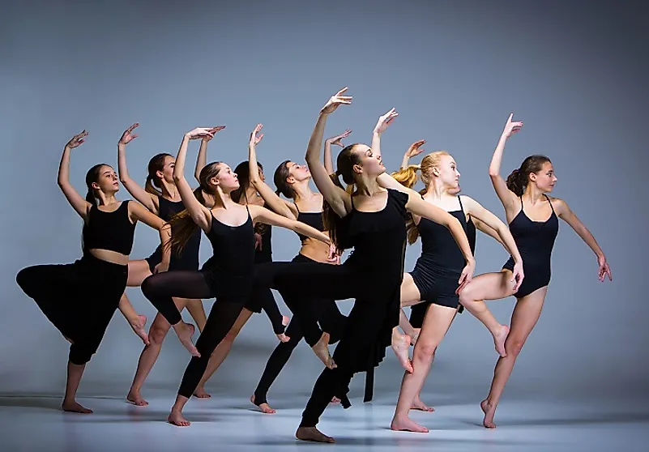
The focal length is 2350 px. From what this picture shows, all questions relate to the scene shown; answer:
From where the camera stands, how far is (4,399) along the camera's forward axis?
1667 centimetres

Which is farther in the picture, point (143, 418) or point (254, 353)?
point (254, 353)

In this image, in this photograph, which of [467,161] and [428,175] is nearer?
[428,175]

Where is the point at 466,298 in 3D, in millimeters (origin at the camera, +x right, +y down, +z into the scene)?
(902, 461, 14953)

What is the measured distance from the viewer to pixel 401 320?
50.1 feet

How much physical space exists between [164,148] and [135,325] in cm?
520

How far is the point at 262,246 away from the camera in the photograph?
16910 mm

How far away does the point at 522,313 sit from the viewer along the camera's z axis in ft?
49.2

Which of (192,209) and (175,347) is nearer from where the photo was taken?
(192,209)

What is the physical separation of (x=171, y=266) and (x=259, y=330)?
4.10 metres

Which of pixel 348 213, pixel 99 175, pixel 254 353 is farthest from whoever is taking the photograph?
pixel 254 353

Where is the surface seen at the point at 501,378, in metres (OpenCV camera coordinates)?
(1.13, 0.98, 15.02)

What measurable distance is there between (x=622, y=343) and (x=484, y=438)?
6.16m

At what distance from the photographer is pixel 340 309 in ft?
68.5

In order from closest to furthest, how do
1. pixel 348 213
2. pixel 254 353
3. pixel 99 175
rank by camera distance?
pixel 348 213 → pixel 99 175 → pixel 254 353

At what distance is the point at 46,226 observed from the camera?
68.2 ft

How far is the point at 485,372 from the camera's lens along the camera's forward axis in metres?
19.0

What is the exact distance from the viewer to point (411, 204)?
13372mm

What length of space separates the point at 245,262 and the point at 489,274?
1625mm

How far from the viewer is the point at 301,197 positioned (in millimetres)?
16579

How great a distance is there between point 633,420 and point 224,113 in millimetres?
6966

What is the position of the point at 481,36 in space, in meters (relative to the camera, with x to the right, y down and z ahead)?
(1.40, -1.69, 20.96)

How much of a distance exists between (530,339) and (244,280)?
20.4 feet
